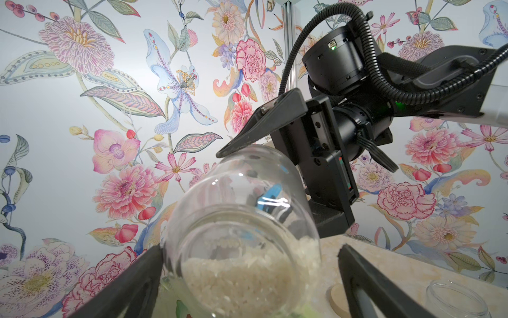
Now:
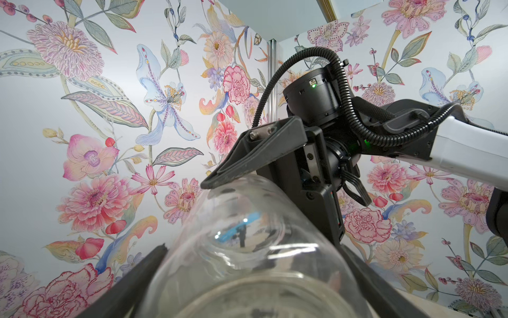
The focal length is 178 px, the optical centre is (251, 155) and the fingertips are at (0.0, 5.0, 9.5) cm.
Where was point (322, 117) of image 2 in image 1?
[343, 81]
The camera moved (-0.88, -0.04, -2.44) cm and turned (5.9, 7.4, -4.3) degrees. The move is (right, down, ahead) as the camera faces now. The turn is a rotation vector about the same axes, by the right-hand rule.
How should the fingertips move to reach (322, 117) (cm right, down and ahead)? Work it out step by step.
In image 1: (343, 81)
Lens distortion: small
Corrected for the turn = (343, 81) rotated by (-5.9, -7.4, 4.3) degrees = (317, 111)
Shift in y = 111 - 117 = -6 px, too small to triangulate
Depth by eye ≈ 19.3 cm
Right of the camera ≈ 7.7 cm
Down from the camera ≈ -3.8 cm
From the fingertips = (right, down, depth) - fingertips = (7.7, -3.8, 19.3) - (0.0, 5.0, 9.5) = (7.7, -8.8, 9.8) cm
If I closed now, would that point be between the fingertips? no
